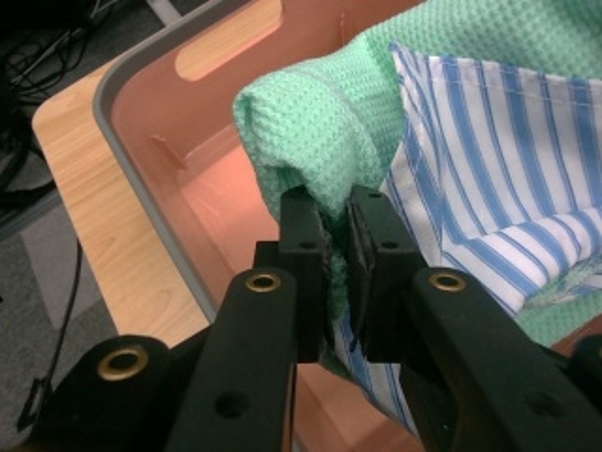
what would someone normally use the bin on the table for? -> holding or carrying things
The point @ (x=540, y=78) — depth? Give it in centimetres. -> About 11 cm.
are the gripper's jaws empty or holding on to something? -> they're closed around some bunched-up fabric.
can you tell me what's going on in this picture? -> a black gripper is pinching cloth over a reddish plastic bin on a wooden table, with a mint green textured cloth and a blue and white striped one in the bin.
